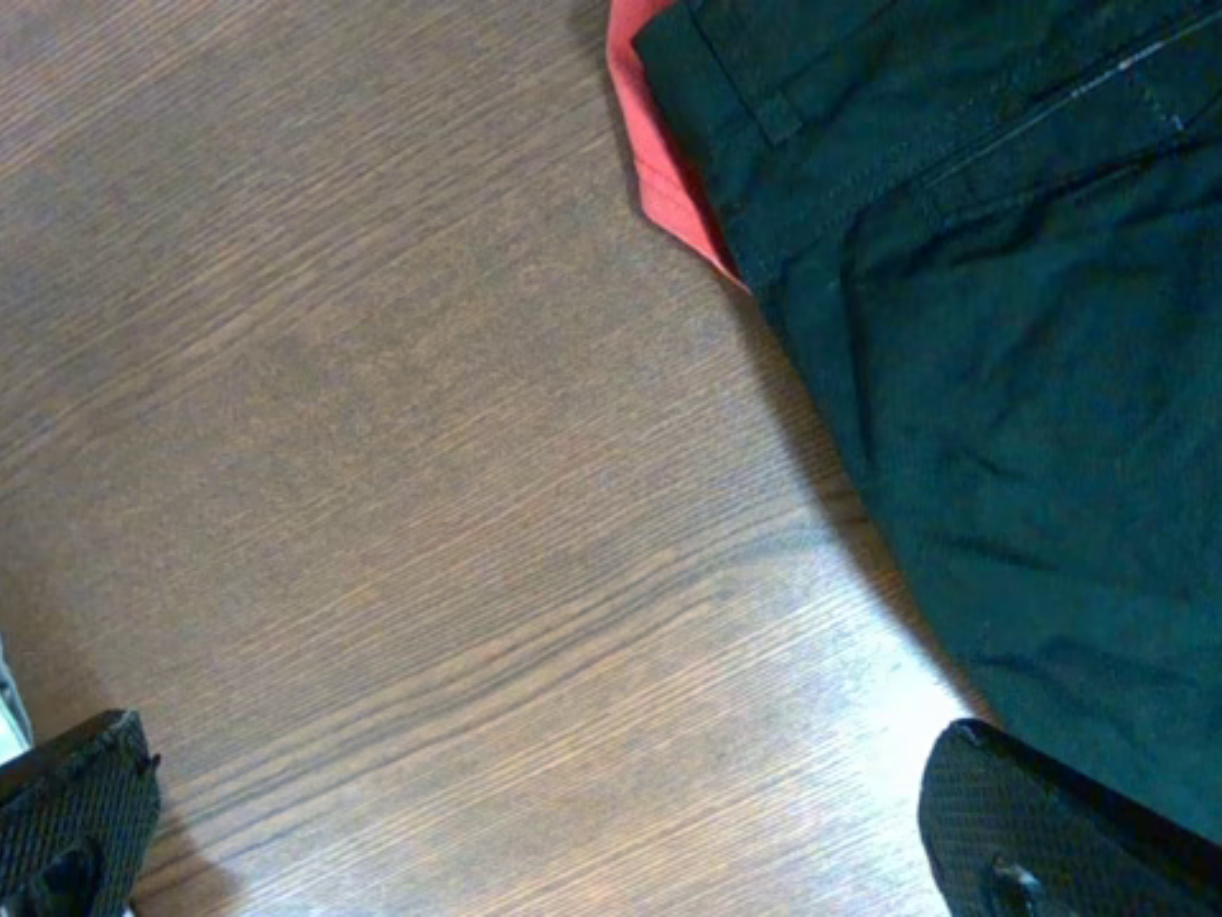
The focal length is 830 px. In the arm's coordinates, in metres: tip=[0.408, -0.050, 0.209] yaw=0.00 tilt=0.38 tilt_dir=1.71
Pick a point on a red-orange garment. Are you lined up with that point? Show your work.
Red-orange garment: pixel (673, 192)
Going straight down, the gripper lands at: (572, 516)
Gap right in the image ~ 0.034 m
Gap up in the image ~ 0.118 m
Image right, in the arm's axes = (cos(yaw), sin(yaw)) = (cos(0.00), sin(0.00)) = (1.000, 0.000)
Image up, in the arm's axes = (-sin(yaw), cos(yaw)) = (0.000, 1.000)
Move = gap right * image right + gap up * image up = 0.034 * (1.000, 0.000) + 0.118 * (0.000, 1.000) = (0.034, 0.118) m
New position = tip + move = (0.408, -0.050) + (0.034, 0.118) = (0.442, 0.068) m
Length of the move = sqrt(0.034**2 + 0.118**2) = 0.123 m
Lined up (within 0.02 m)? 0.123 >= 0.02, so no
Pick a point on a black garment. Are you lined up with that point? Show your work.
Black garment: pixel (1034, 187)
Going straight down, the gripper lands at: (572, 516)
Gap right in the image ~ 0.144 m
Gap up in the image ~ 0.112 m
Image right, in the arm's axes = (cos(yaw), sin(yaw)) = (cos(0.00), sin(0.00)) = (1.000, 0.000)
Image up, in the arm's axes = (-sin(yaw), cos(yaw)) = (0.000, 1.000)
Move = gap right * image right + gap up * image up = 0.144 * (1.000, 0.000) + 0.112 * (0.000, 1.000) = (0.144, 0.112) m
New position = tip + move = (0.408, -0.050) + (0.144, 0.112) = (0.552, 0.062) m
Length of the move = sqrt(0.144**2 + 0.112**2) = 0.182 m
Lined up (within 0.02 m)? 0.182 >= 0.02, so no
